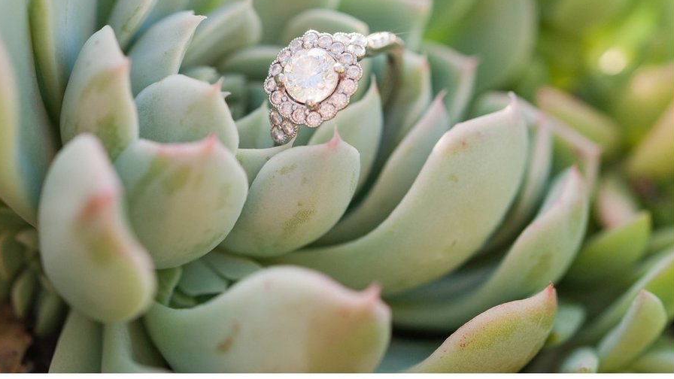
Measured from the camera, the diamond ring is 14 centimetres away.
The estimated distance from the spot at (76, 247) to the diamond ring at pixel (320, 77) is 4 centimetres.
In this image, the depth of the center diamond at pixel (311, 76) is roughly 14 centimetres.
The spot at (76, 247) is at a depth of 11 centimetres.
The 3D distance between the center diamond at pixel (311, 76) and the spot at (638, 21) comes to 6 centimetres.
